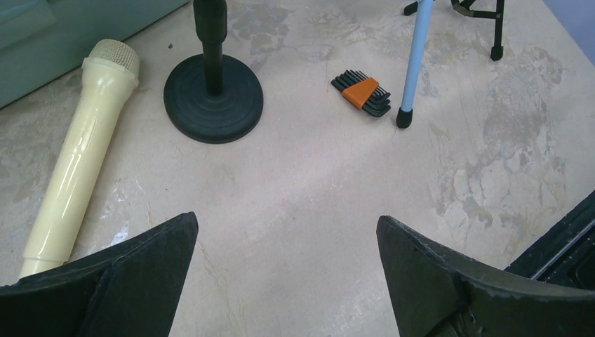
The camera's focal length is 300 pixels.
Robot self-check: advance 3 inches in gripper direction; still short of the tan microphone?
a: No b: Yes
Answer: b
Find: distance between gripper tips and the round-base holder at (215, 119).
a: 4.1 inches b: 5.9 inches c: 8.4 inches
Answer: c
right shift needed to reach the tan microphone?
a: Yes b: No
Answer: b
